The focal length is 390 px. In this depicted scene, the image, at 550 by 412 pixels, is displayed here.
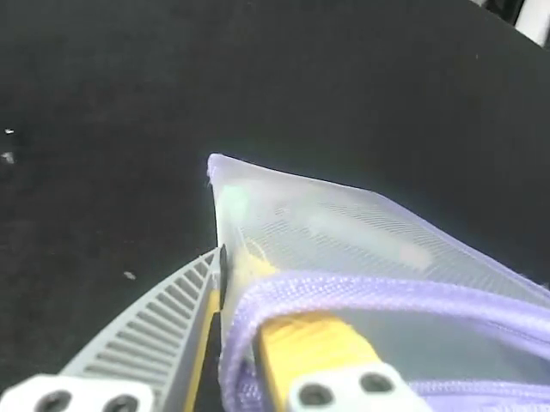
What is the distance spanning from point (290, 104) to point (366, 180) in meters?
0.08

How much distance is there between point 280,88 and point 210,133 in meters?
0.06

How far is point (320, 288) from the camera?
0.330 feet

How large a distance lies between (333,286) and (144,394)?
52 millimetres

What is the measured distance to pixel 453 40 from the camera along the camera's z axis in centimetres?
32.4

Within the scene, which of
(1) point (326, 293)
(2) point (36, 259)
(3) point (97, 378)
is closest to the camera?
(3) point (97, 378)

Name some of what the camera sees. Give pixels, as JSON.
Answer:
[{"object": "pouch", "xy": [344, 241]}]

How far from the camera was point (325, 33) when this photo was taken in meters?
0.30

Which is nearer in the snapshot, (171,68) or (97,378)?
(97,378)

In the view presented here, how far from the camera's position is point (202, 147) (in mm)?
283

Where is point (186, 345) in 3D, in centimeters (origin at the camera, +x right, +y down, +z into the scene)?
(-1.8, 3.2, 8.8)

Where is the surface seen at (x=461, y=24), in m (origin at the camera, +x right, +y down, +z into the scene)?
(0.163, -0.147, 0.326)

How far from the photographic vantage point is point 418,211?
313 millimetres

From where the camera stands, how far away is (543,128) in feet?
1.11

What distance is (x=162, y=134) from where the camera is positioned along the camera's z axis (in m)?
0.28

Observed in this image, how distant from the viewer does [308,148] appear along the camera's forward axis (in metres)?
0.30

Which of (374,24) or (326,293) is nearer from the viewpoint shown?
(326,293)

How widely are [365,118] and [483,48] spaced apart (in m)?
0.12
